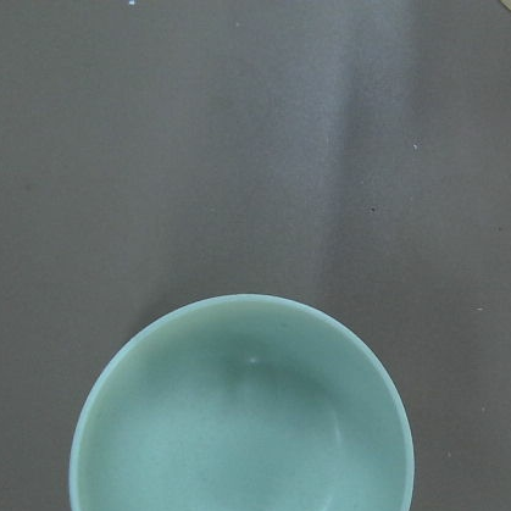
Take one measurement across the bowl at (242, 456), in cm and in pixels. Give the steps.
Actual span ≈ 13.3 cm
Edges: (73, 440), (411, 440)
Apparent span = 411 - 73 = 338 px
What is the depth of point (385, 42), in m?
0.33
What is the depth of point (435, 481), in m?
0.28
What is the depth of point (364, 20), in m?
0.33
